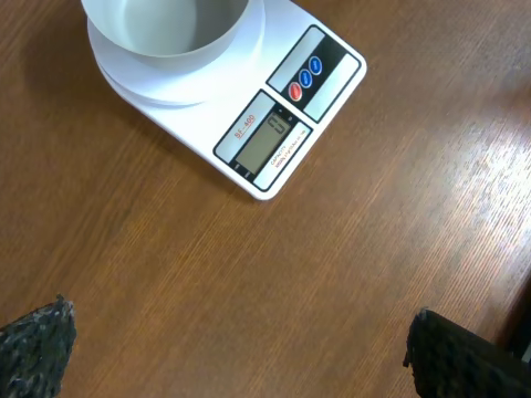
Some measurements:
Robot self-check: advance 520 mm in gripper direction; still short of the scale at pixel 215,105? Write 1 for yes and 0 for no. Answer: 0
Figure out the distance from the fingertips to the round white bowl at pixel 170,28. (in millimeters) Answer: 262 mm
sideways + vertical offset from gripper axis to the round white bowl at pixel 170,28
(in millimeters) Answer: left 61 mm / up 70 mm
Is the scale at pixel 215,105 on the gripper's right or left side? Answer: left
